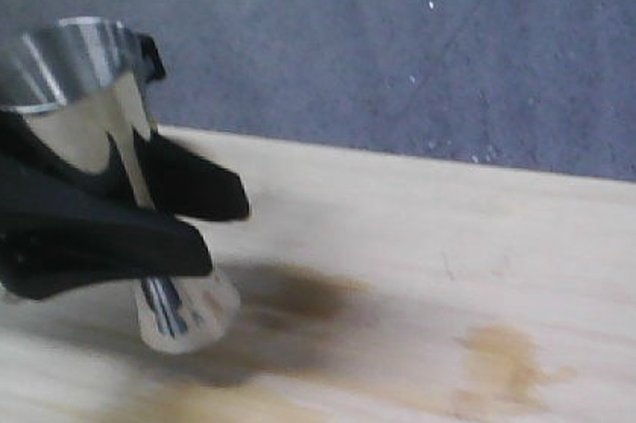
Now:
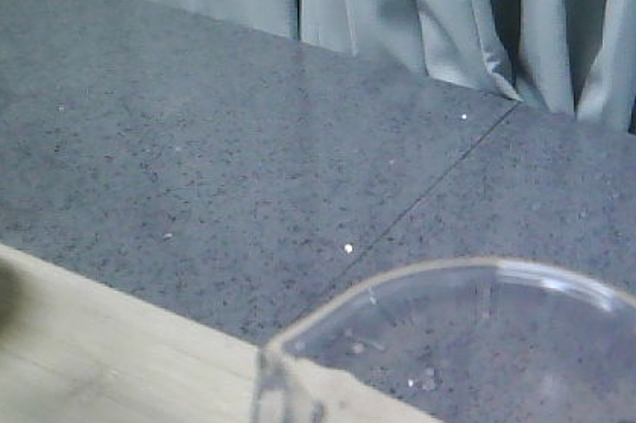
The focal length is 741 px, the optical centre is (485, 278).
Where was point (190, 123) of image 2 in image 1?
[266, 21]
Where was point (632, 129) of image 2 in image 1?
out of view
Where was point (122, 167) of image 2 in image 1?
[228, 65]
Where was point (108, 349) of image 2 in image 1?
[267, 177]
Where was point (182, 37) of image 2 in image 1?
out of view
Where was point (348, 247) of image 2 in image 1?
[414, 82]
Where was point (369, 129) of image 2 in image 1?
out of view
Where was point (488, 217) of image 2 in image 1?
[520, 34]
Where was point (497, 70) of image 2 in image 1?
out of view
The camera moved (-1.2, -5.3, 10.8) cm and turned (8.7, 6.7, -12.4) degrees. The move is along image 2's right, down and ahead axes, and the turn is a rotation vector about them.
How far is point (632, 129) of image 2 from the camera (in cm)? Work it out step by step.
Match in image 1: out of view, so can't triangulate
Depth by eye ≈ 57.0 cm
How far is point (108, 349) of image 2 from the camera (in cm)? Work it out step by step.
Match in image 1: (267, 177)
Lens distortion: small
With the camera's turn undone = (267, 177) rotated by (-8.7, -6.7, 12.4) degrees = (189, 233)
Shift in y = 233 − 349 = -116 px
Pixels from centre = 233 − 278 = -45 px
Depth = (focal length × move down − pixels from centre × move ahead) ÷ shift = (741 × (-5.3) − (-45) × 10.8) ÷ (-116) = (-3927.3 − (-486)) ÷ (-116) = -3441.3 ÷ (-116) = 29.7 cm
